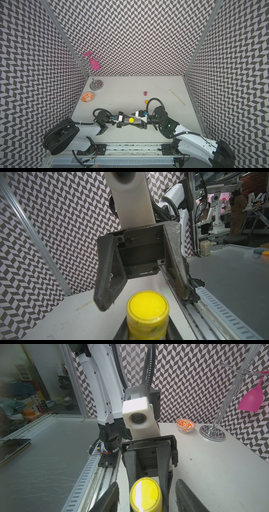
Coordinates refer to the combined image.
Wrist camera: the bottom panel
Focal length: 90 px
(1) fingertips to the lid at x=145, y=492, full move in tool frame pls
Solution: right: 3 mm, down: 3 mm, back: 5 mm
